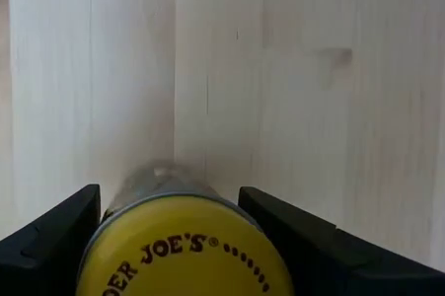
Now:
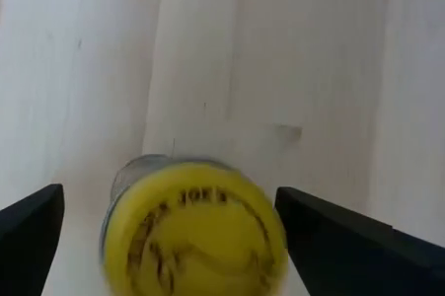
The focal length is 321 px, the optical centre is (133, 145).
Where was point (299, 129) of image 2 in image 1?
[349, 51]
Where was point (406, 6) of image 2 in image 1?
out of view
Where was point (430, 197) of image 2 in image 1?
out of view
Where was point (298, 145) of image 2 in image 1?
[349, 69]
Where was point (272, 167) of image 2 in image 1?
[320, 97]
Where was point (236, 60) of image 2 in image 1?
out of view
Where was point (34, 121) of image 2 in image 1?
[58, 77]
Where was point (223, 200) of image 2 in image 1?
moved
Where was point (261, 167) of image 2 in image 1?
[308, 98]
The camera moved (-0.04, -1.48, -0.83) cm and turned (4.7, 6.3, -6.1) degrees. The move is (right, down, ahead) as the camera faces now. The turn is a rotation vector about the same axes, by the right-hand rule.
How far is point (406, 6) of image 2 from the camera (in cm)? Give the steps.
In image 1: out of view, so can't triangulate
Depth by eye ≈ 19.7 cm
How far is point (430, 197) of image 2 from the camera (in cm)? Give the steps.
In image 1: out of view, so can't triangulate
Depth by eye ≈ 19.5 cm
